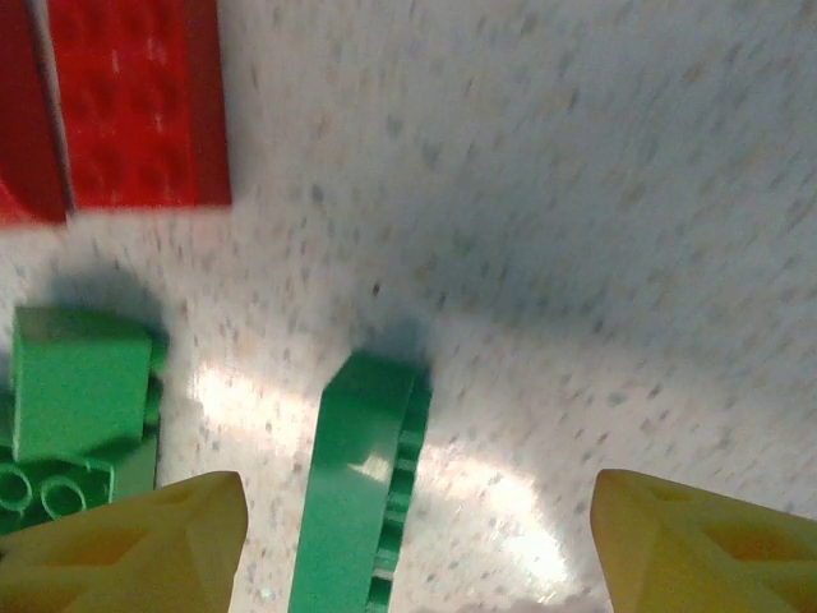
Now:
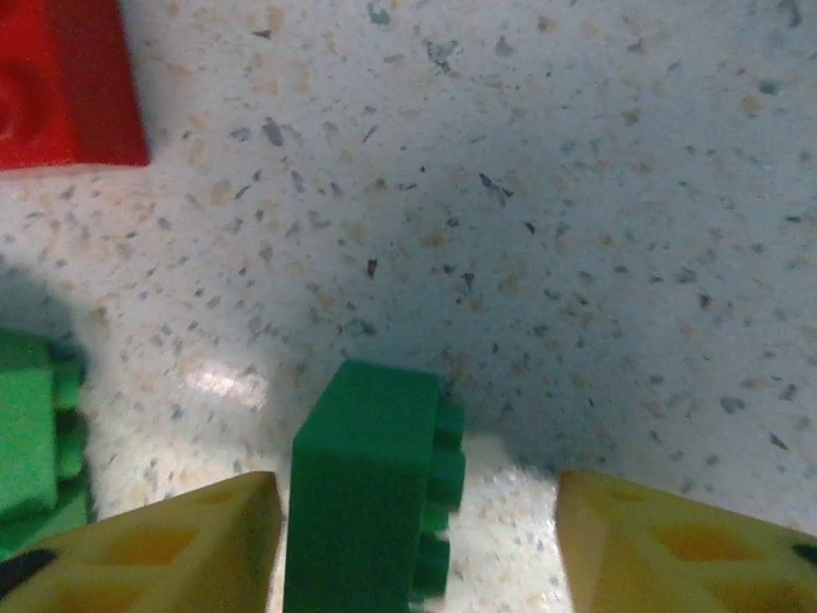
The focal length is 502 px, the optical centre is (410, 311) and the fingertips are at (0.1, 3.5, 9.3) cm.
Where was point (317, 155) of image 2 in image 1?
[345, 210]
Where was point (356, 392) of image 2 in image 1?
[356, 379]
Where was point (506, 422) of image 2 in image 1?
[462, 402]
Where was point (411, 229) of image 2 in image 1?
[405, 264]
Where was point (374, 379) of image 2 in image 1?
[369, 370]
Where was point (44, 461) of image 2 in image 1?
[137, 408]
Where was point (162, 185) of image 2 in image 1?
[238, 223]
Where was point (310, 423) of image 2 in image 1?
[322, 400]
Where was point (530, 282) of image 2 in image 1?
[485, 305]
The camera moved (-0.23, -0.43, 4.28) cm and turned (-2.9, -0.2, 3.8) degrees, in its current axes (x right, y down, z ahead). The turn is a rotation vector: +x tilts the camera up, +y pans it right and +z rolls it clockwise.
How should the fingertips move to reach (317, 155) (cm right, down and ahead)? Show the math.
Same point in image 1: (345, 210)
Lens distortion: small
With the camera's turn undone = (345, 210) rotated by (2.9, 0.2, -3.8) degrees = (339, 188)
Disparity in y = 188 − 155 = 33 px
Pixels from centre = 188 − 311 = -123 px
Depth = (focal length × move down − pixels from centre × move ahead) / disparity = (502 × (-0.43) − (-123) × 4.28) / 33 = (-215.86 − (-526.44)) / 33 = 310.58 / 33 = 9.4 cm
Right of the camera = (x − centre x) × depth / focal length = (317 − 410) × 9.4 / 502 = -1.7 cm
Down from the camera = (y − centre y) × depth / focal length = (155 − 311) × 9.4 / 502 = -2.9 cm
From the fingertips = (right, down, depth) − fingertips = (-1.7, -2.9, 9.4) − (0.1, 3.5, 9.3) = (-1.8, -6.4, 0.1) cm
Between the fingers? no
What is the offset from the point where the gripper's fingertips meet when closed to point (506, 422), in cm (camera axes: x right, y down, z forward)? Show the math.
Same point in image 1: (462, 402)
Lens distortion: small
With the camera's turn undone = (462, 402) rotated by (2.9, 0.2, -3.8) degrees = (468, 372)
Disparity in y = 372 − 422 = -50 px
Pixels from centre = 372 − 311 = 61 px
Depth = (focal length × move down − pixels from centre × move ahead) / disparity = (502 × (-0.43) − 61 × 4.28) / (-50) = (-215.86 − 261.08) / (-50) = -476.94 / (-50) = 9.5 cm
Right of the camera = (x − centre x) × depth / focal length = (506 − 410) × 9.5 / 502 = 1.8 cm
Down from the camera = (y − centre y) × depth / focal length = (422 − 311) × 9.5 / 502 = 2.1 cm
From the fingertips = (right, down, depth) − fingertips = (1.8, 2.1, 9.5) − (0.1, 3.5, 9.3) = (1.7, -1.4, 0.2) cm
Between the fingers? maybe
